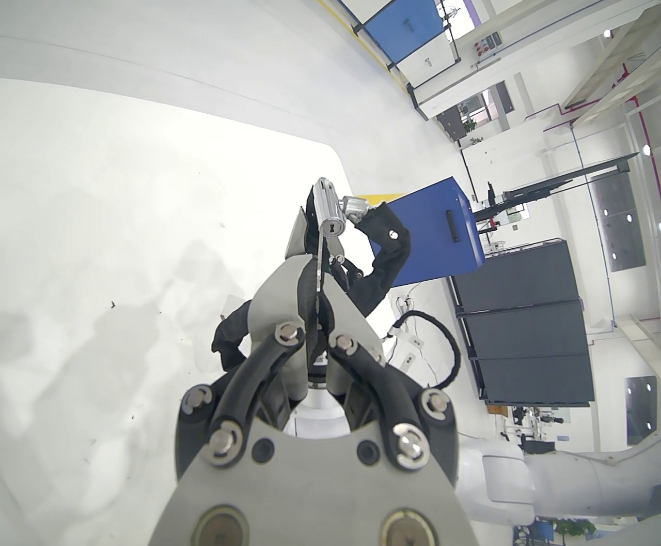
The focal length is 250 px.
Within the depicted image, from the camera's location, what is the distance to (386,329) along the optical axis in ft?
2.281

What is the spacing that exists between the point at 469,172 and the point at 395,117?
318.3 cm

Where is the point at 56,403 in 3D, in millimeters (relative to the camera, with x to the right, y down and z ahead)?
(-219, 106, 189)

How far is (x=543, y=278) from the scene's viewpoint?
3.202 m

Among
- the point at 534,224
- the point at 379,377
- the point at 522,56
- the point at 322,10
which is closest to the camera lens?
the point at 379,377

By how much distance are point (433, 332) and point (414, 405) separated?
10.933 ft

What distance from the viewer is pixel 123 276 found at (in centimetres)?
25.1

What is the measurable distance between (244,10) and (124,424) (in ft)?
7.720

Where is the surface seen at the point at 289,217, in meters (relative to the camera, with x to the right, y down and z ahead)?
(-0.052, -0.116, 0.481)

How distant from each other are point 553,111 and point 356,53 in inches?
179.36

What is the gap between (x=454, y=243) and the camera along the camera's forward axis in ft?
3.375

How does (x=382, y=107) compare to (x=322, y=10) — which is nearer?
(x=322, y=10)

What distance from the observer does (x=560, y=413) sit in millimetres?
4323

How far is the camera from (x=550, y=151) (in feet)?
15.583

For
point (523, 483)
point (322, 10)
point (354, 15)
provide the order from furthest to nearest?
point (354, 15), point (322, 10), point (523, 483)

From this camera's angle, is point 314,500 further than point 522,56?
No

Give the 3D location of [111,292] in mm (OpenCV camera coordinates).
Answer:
(-206, 16, 240)

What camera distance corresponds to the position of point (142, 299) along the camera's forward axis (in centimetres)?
26.0

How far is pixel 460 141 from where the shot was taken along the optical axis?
18.906ft

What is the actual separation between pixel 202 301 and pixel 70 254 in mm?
137

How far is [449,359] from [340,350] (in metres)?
3.857

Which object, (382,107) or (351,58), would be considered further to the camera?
(382,107)

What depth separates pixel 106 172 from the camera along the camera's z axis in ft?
0.845
